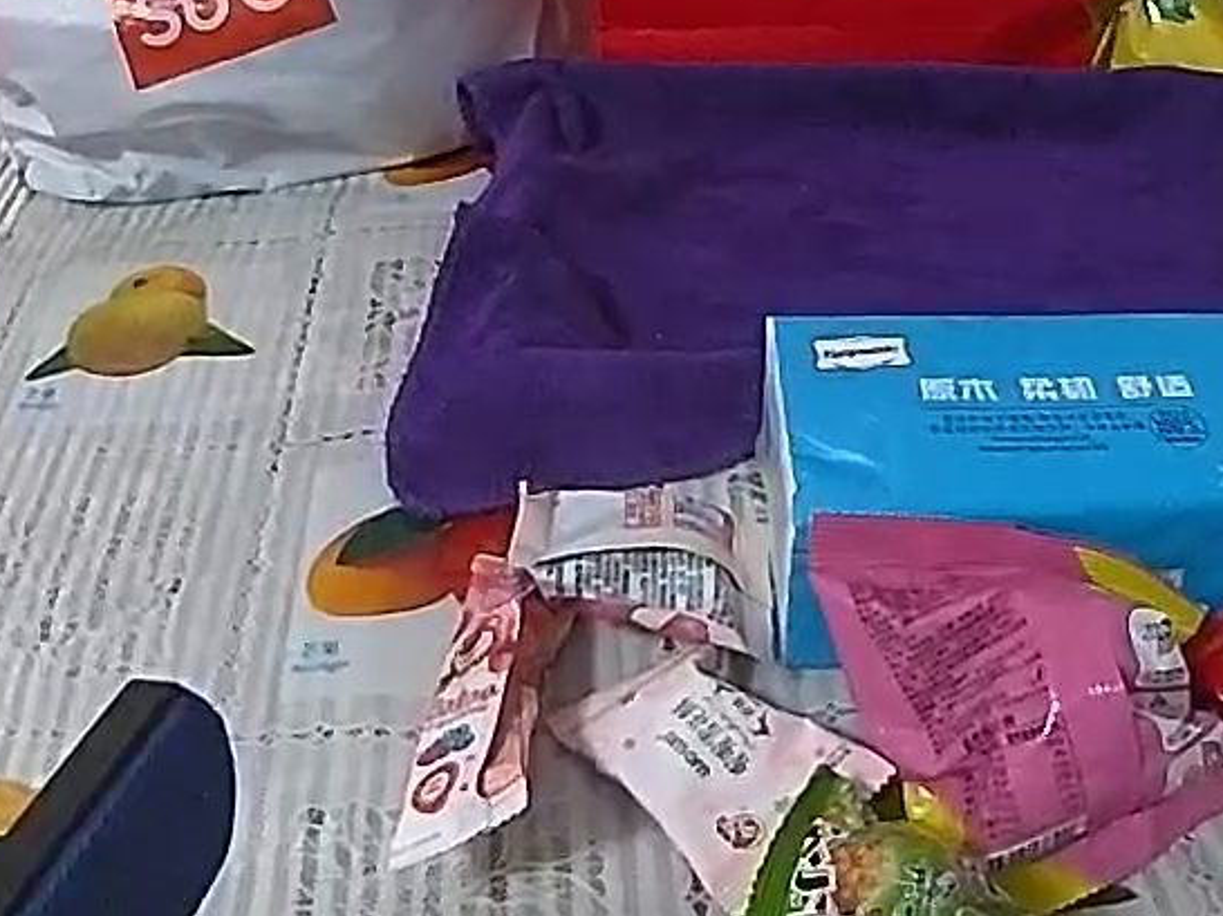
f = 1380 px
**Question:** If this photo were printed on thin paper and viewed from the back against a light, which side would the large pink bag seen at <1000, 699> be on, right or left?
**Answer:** left

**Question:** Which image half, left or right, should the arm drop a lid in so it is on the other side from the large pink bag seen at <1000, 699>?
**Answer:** left

